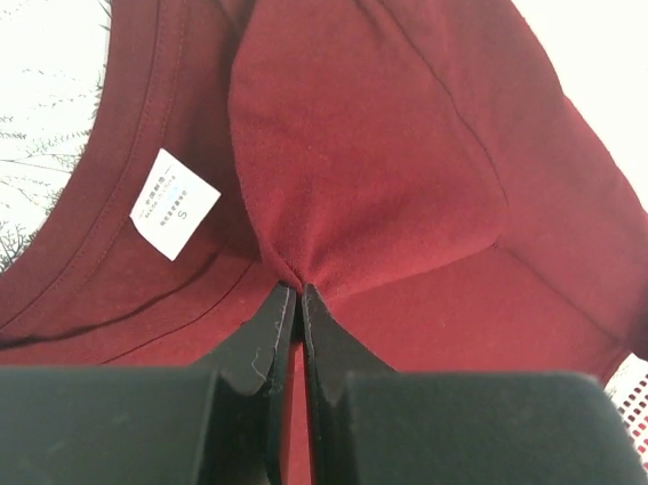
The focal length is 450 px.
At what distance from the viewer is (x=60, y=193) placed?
161 mm

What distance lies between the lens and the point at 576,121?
27.0cm

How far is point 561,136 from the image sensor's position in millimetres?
271

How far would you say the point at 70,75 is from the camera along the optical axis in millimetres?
146

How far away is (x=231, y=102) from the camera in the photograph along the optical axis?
17.3 centimetres

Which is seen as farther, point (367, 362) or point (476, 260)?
point (476, 260)

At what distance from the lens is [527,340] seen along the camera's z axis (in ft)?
1.32

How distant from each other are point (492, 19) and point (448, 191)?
0.09m

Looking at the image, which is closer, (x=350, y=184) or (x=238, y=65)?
(x=238, y=65)

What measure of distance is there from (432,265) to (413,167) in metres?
0.06

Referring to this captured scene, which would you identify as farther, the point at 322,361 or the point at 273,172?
the point at 273,172

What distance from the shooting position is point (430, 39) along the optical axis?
0.20 m

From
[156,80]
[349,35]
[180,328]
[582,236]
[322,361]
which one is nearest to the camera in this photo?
[322,361]

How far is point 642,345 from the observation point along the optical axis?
0.51 meters

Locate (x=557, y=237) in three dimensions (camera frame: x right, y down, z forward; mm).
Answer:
(171, -3, 337)

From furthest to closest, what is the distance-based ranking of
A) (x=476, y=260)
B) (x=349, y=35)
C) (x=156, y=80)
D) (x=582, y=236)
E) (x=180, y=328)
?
(x=582, y=236)
(x=476, y=260)
(x=180, y=328)
(x=349, y=35)
(x=156, y=80)

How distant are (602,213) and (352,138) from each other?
0.24 m

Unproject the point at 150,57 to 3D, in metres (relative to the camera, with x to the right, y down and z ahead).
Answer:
(-0.062, -0.066, 0.155)

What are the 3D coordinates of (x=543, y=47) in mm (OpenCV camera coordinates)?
(113, -101, 234)

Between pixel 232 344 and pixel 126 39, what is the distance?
4.67 inches

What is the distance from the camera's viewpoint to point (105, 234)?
0.17 meters
